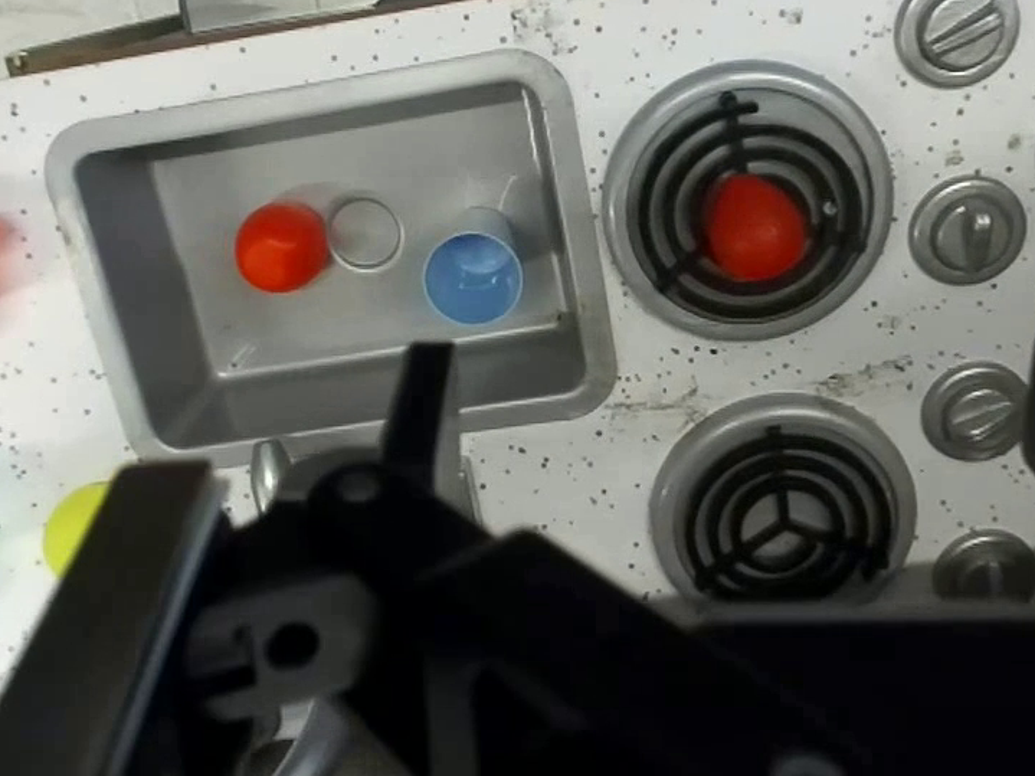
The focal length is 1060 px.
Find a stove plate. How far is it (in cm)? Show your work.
Location: (644, 156)
Edges: (616, 261), (878, 140)
Size in pixels = √((878 - 616)² + (261 - 140)²) = 289 px
Real size ≈ 12.9 cm
Distance = focal length · real size / size in pixels = 1060 · 12.9 / 289 = 47.3 cm
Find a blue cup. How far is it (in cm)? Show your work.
Location: (474, 275)
Edges: (425, 266), (520, 266)
Size in pixels = 520 - 425 = 95 px
Real size ≈ 4.6 cm
Distance = focal length · real size / size in pixels = 1060 · 4.6 / 95 = 51.3 cm
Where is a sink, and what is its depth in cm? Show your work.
Location: (575, 216)
Edges: (84, 310), (595, 225)
Size in pixels = √((595 - 84)² + (310 - 225)²) = 518 px
Real size ≈ 24.1 cm
Distance = focal length · real size / size in pixels = 1060 · 24.1 / 518 = 49.3 cm
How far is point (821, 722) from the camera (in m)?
0.072
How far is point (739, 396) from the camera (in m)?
0.518
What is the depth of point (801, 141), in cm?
46.6
